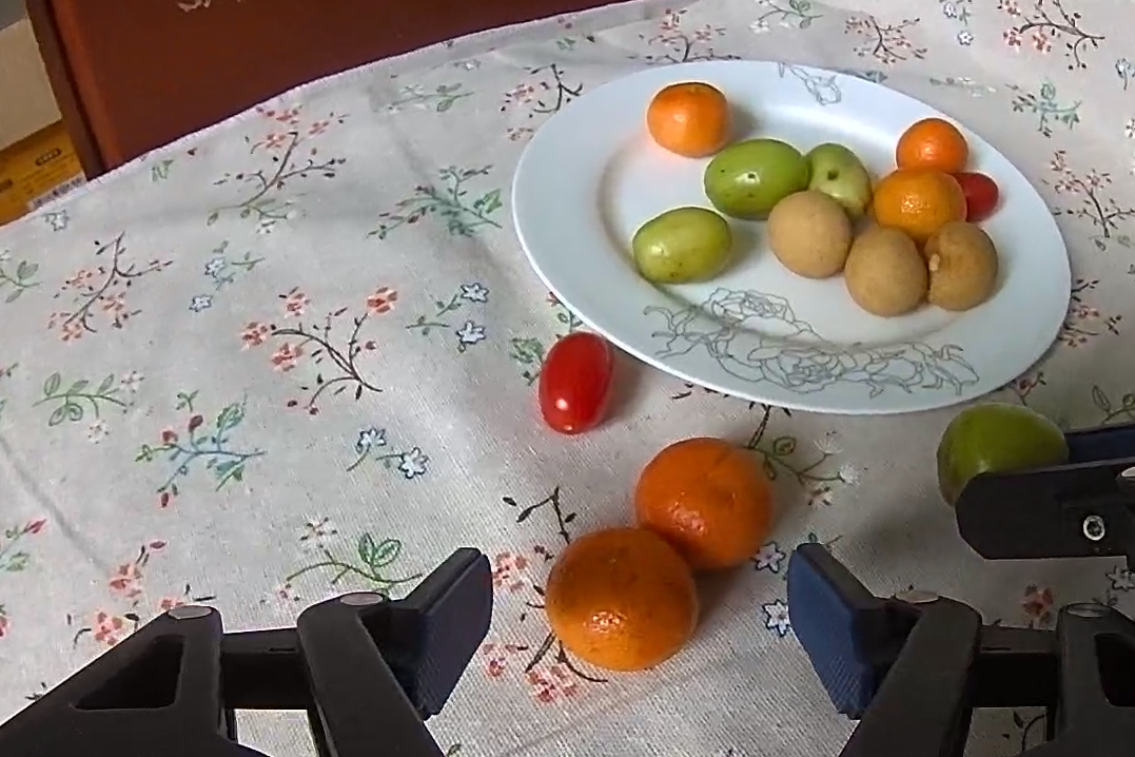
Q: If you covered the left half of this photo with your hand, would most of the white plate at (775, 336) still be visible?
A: yes
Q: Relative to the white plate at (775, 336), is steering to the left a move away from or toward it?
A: away from
